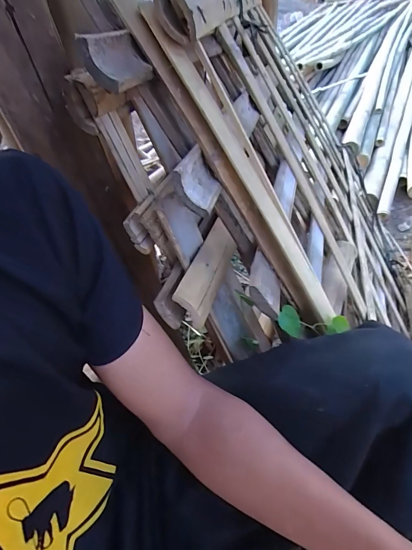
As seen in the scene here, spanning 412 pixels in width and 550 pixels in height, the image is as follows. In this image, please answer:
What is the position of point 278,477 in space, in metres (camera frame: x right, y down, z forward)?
(0.058, 0.161, 0.269)

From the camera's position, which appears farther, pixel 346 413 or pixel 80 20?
pixel 80 20

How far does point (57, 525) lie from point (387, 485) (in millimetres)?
271

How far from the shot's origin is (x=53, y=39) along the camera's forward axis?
0.366 meters

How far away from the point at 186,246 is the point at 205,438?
8.02 inches

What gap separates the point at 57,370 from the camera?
224 mm

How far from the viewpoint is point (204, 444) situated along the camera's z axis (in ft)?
0.996

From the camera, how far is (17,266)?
204 millimetres

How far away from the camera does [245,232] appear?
0.418 meters

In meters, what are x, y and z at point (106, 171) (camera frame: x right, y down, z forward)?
(-0.137, -0.142, 0.467)

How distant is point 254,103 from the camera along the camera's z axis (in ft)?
1.944

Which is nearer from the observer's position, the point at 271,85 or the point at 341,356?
the point at 341,356

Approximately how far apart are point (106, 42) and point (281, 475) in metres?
0.376

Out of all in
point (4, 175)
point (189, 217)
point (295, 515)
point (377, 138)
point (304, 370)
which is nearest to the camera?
point (4, 175)

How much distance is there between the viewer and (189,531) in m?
0.344

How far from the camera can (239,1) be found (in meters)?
0.574

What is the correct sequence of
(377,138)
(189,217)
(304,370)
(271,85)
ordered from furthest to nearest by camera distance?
(377,138), (271,85), (189,217), (304,370)

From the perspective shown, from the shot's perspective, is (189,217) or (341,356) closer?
(341,356)

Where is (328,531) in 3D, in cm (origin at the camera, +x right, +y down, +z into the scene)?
(8.8, 18.4, 24.4)

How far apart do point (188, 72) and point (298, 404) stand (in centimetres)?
33.1

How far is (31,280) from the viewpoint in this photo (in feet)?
0.687

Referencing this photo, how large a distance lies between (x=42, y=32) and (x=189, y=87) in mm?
179

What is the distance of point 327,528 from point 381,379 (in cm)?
12.1
